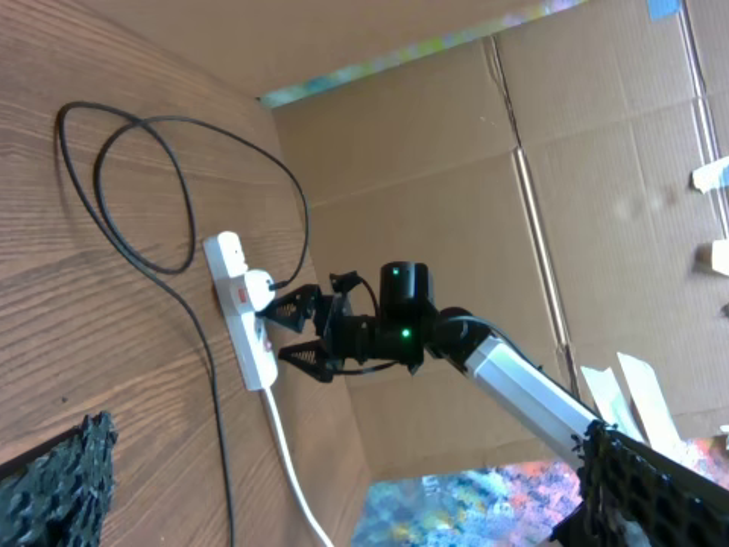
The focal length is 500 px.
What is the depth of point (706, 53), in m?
0.83
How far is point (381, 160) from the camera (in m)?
0.98
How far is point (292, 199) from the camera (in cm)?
98.6
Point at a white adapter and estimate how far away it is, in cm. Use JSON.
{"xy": [245, 283], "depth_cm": 59.8}
